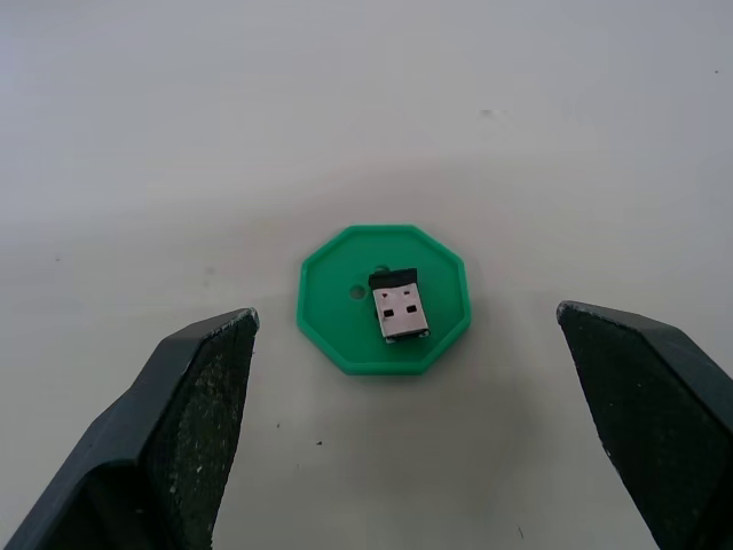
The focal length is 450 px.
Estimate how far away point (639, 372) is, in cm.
7.3
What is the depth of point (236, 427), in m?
0.09
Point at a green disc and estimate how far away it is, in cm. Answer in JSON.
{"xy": [338, 327], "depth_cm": 12.1}
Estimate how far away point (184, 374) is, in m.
0.07
